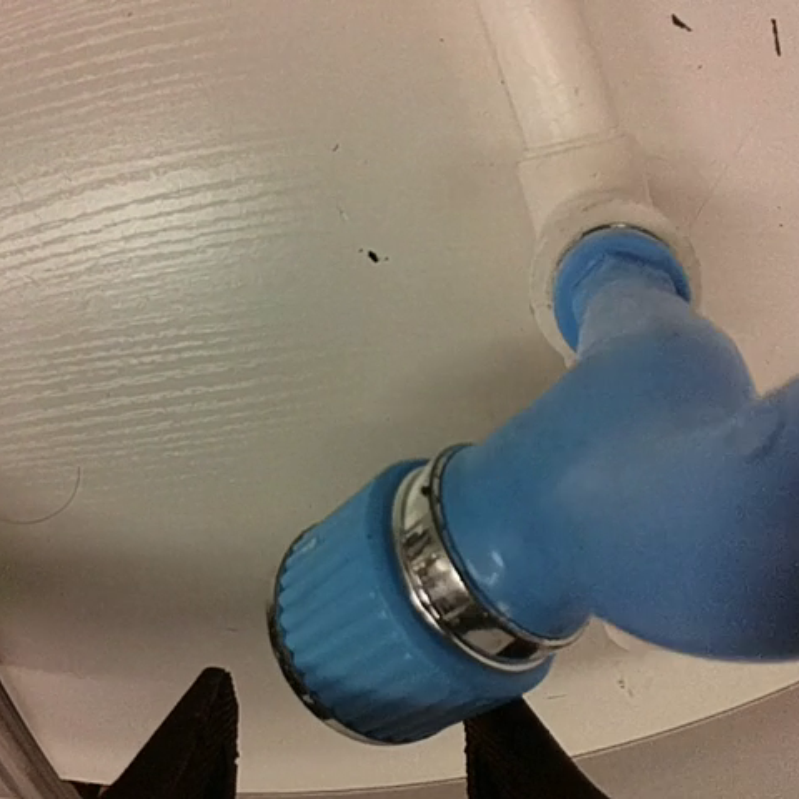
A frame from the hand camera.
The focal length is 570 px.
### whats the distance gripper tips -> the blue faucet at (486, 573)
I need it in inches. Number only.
2.0

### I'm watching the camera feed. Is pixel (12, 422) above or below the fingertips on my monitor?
above

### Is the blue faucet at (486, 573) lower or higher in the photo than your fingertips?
higher

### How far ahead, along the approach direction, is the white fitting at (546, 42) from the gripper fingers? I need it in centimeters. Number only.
10.7

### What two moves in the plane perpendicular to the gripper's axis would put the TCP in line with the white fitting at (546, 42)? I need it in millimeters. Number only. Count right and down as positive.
[54, -119]

